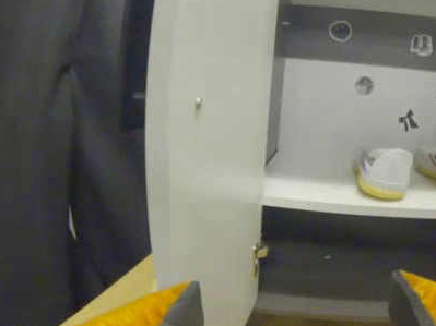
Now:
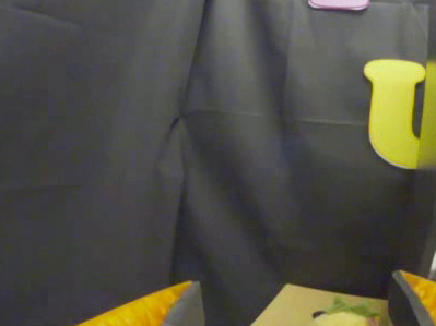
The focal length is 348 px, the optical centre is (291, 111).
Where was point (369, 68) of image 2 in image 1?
hidden
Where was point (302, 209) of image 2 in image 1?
hidden
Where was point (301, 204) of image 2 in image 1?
hidden
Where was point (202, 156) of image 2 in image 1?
[92, 103]
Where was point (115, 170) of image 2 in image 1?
[9, 118]
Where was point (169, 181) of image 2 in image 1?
[64, 128]
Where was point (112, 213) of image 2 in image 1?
[9, 159]
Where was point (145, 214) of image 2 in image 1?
[42, 160]
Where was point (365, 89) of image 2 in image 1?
hidden
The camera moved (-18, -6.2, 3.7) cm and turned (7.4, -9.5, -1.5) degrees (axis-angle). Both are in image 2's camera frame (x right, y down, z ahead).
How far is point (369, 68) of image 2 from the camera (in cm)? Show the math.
Same point in image 1: hidden, so can't triangulate
Depth by eye ≈ 92.3 cm
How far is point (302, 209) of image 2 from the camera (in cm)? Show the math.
Same point in image 1: hidden, so can't triangulate
Depth by eye ≈ 94.5 cm
